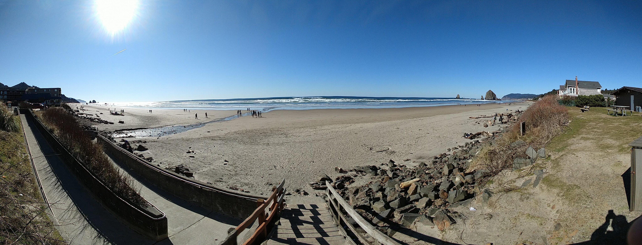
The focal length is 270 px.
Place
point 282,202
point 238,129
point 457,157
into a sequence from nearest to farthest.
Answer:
point 282,202
point 457,157
point 238,129

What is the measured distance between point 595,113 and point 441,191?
12688 millimetres

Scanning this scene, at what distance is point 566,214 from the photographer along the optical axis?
16.9 ft

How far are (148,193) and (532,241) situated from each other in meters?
11.6

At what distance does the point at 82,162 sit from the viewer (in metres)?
11.1

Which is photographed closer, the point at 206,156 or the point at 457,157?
the point at 457,157

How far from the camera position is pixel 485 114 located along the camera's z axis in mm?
34594

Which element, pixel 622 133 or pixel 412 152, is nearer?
pixel 622 133

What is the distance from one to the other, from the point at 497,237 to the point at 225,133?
23248 mm

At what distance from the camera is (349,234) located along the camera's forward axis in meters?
6.28

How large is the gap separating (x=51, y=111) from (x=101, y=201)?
937 inches

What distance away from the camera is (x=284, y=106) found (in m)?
73.8

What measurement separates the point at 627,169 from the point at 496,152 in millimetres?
3264

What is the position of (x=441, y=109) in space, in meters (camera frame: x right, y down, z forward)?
(24.92, -2.75, 55.62)

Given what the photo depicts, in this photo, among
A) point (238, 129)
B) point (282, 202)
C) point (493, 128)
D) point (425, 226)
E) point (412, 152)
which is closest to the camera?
point (425, 226)

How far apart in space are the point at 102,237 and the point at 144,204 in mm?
1254

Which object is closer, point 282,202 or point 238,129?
point 282,202

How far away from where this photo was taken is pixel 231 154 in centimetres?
1630

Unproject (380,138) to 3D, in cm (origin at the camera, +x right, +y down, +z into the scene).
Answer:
(444, 116, 2003)

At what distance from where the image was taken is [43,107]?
143 feet

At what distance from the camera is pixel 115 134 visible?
2670cm

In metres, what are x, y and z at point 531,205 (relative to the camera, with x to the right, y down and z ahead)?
(4.55, 1.79, 5.84)

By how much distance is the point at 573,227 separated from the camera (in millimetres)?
4809
